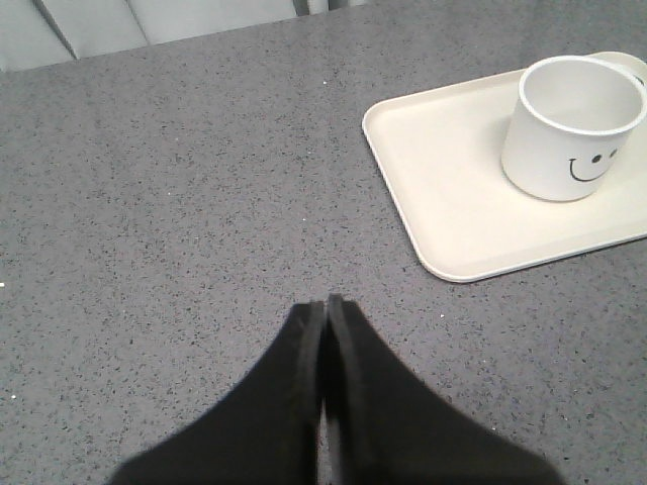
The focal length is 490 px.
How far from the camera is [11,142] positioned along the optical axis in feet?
1.760

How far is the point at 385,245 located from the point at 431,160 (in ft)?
0.349

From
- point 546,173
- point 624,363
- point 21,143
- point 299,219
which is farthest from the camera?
point 21,143

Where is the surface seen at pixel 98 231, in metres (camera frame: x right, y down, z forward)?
(-0.206, 0.011, 0.455)

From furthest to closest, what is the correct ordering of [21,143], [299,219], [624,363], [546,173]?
[21,143] > [299,219] > [546,173] > [624,363]

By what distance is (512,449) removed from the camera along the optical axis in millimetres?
62

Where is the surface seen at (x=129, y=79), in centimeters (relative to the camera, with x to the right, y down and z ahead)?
(-22.9, -16.6, 58.7)

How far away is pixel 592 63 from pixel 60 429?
0.492 meters

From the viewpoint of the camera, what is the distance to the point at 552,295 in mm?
383

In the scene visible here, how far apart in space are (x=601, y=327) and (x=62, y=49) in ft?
2.104

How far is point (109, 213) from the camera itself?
0.467 meters

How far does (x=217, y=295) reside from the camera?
40.6cm

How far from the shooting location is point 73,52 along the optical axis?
0.613 metres

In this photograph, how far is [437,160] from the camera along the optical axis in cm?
47.4

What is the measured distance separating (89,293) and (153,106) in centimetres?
23.4

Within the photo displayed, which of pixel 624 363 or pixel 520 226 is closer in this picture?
pixel 624 363

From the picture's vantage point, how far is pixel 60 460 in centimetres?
34.0

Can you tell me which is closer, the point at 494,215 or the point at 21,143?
the point at 494,215

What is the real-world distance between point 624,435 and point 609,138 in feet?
0.663

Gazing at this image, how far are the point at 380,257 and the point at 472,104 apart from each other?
0.209m

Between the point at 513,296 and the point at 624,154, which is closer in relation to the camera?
the point at 513,296

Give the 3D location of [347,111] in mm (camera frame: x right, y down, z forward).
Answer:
(25, -116, 528)

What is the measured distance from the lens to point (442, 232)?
424mm
